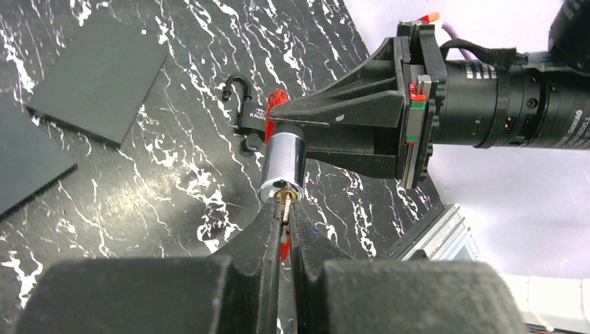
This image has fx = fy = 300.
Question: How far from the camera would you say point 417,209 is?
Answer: 66.4 centimeters

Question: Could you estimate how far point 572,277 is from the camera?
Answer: 61.3 centimeters

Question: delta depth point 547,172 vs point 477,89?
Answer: 39.1 centimeters

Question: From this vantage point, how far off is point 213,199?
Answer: 43.1 centimeters

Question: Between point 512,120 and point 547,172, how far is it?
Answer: 53.3 centimeters

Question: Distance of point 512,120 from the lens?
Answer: 17.8 centimeters

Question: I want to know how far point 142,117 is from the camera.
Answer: 40.7 centimeters

